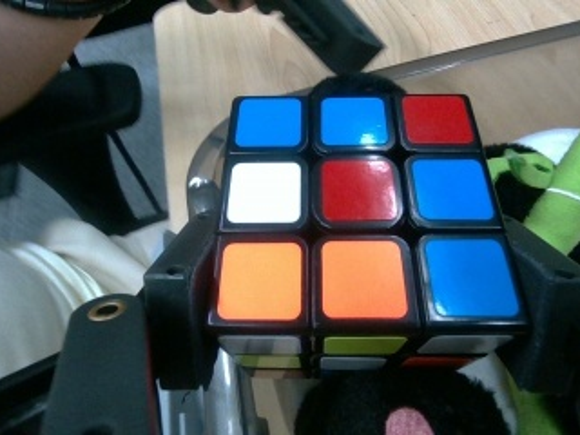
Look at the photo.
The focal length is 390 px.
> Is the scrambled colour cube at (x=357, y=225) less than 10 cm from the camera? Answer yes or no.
yes
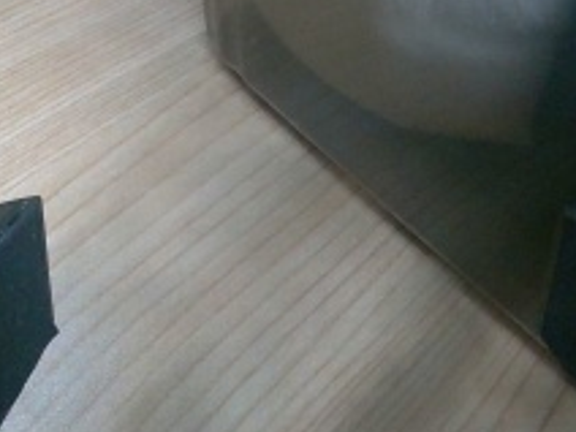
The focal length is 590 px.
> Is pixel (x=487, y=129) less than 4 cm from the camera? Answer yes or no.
no
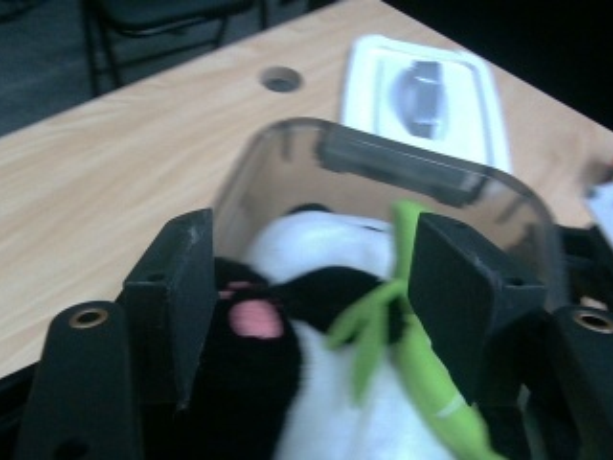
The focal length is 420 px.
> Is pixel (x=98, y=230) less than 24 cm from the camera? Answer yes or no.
no
